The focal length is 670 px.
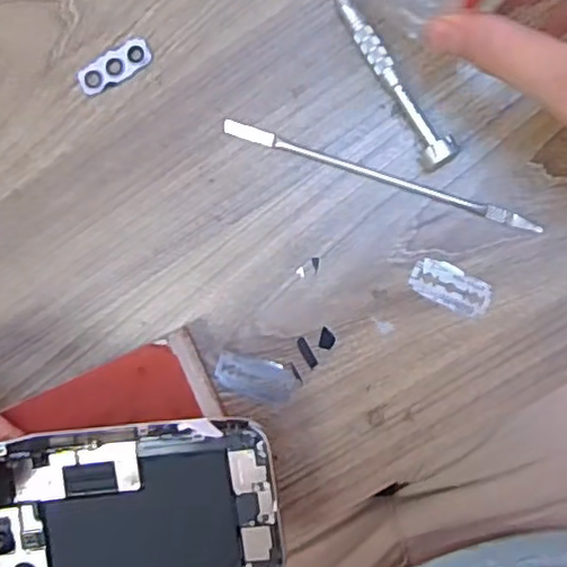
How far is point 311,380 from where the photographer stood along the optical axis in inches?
14.07

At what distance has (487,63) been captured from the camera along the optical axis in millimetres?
265

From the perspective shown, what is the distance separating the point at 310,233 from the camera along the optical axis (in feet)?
1.153

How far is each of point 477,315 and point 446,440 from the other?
0.069 metres

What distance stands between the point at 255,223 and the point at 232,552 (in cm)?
16.3

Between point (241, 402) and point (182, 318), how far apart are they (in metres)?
0.056

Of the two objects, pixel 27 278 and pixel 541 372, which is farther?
pixel 27 278

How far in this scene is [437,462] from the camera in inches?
20.66

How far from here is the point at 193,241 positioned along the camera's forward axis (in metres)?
0.360

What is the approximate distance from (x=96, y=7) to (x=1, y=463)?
0.240m

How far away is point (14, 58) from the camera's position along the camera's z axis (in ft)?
1.196

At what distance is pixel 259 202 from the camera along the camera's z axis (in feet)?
1.162

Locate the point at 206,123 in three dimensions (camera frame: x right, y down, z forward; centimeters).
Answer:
(-4.1, -8.5, 35.3)

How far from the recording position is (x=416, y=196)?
0.342 m

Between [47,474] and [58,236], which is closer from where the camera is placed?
[47,474]

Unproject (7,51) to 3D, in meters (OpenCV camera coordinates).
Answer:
(-0.151, -0.127, 0.364)

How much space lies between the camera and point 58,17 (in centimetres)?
35.8

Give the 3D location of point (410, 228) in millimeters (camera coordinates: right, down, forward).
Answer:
(66, -29, 343)

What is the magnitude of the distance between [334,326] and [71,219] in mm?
154

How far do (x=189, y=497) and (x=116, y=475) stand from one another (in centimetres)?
3.7
